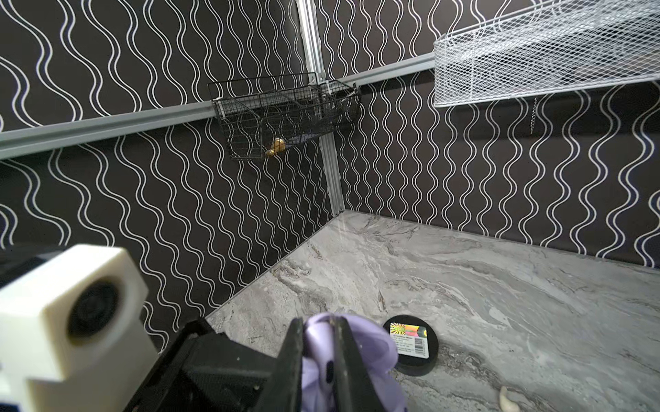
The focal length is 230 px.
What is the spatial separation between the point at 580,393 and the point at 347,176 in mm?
662

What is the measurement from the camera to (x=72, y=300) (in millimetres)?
71

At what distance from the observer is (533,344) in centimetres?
33.3

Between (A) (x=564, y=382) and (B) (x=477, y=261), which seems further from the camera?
(B) (x=477, y=261)

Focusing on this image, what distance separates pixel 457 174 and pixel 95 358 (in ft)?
2.234

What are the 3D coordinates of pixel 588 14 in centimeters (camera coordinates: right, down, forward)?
(40.1, -25.8, 34.2)

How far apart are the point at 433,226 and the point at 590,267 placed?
1.001 ft

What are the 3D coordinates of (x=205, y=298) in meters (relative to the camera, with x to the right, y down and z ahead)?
(-0.275, 0.219, 0.556)

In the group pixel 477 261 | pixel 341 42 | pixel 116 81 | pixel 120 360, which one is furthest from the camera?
pixel 341 42

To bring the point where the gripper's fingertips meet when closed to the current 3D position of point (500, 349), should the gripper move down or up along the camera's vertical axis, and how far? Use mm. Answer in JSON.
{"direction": "down", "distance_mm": 150}

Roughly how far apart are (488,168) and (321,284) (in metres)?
0.469

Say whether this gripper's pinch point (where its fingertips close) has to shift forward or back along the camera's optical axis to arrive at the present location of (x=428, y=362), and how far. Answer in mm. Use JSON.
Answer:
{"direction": "forward", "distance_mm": 222}

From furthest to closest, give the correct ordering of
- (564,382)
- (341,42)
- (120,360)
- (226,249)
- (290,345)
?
(341,42) → (226,249) → (564,382) → (120,360) → (290,345)

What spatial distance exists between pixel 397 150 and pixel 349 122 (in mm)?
175

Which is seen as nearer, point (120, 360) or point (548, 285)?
point (120, 360)

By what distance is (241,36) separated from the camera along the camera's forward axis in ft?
1.801

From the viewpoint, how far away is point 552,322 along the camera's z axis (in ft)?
1.166

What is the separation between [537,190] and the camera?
1.641 ft

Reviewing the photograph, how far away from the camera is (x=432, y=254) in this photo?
54.2 centimetres

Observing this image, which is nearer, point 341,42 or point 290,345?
point 290,345

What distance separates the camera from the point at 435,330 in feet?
1.238

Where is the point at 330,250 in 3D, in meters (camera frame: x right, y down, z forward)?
(0.028, 0.126, 0.633)

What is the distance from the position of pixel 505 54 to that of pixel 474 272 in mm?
375

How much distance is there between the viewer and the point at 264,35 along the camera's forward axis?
59.4 centimetres

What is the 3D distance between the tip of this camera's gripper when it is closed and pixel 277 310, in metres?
0.424

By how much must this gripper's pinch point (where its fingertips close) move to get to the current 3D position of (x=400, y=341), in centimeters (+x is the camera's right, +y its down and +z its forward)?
(12.3, 14.8, 25.4)

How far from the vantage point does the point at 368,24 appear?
1.963 ft
